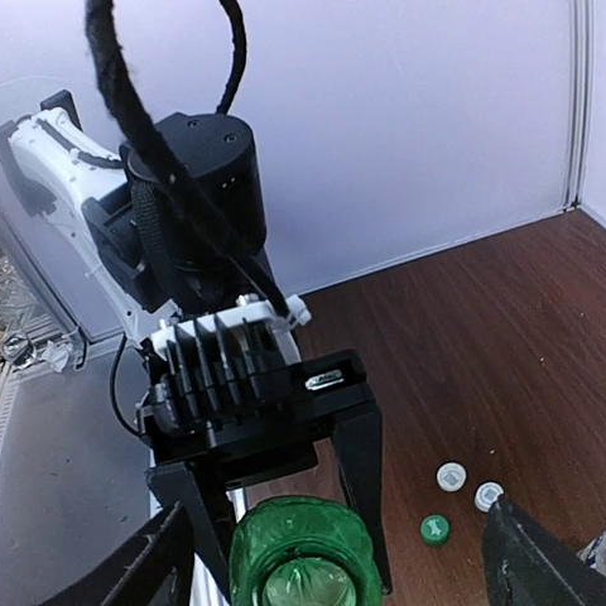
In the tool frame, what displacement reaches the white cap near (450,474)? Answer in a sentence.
In the end effector's own frame, reaching the white cap near (450,474) takes a move of 0.127 m right, 0.260 m down and 0.258 m forward.
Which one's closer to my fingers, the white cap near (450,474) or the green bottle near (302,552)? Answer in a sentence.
For the white cap near (450,474) versus the green bottle near (302,552), the item nearer the tool tip is the green bottle.
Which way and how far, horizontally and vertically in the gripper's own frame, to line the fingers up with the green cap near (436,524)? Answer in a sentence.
The alignment correction needed for the green cap near (436,524) in gripper coordinates is 0.104 m right and 0.277 m down.
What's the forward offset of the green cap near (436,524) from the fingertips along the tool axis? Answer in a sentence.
To be level with the green cap near (436,524), the gripper must still advance 0.201 m.
